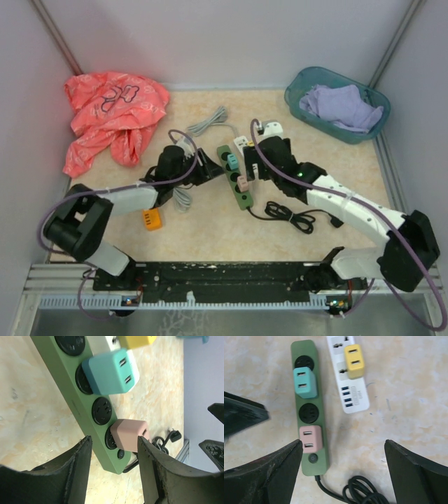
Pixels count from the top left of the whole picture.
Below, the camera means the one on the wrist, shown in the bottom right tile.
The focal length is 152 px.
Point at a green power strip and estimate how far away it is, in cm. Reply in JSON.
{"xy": [322, 423], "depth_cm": 27.1}
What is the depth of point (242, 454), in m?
0.300
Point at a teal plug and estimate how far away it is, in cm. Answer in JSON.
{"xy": [304, 382], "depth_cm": 22.7}
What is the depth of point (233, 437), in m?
0.303
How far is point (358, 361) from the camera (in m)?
0.230
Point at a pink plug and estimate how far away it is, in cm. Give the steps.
Location: (310, 438)
Edges: (309, 425), (312, 452)
Span in pixels = √((312 - 309)² + (452 - 425)²) = 27 px
True span ≈ 4.0 cm
Distance = focal length × true span / span in pixels = 152 × 4.0 / 27 = 22.5 cm
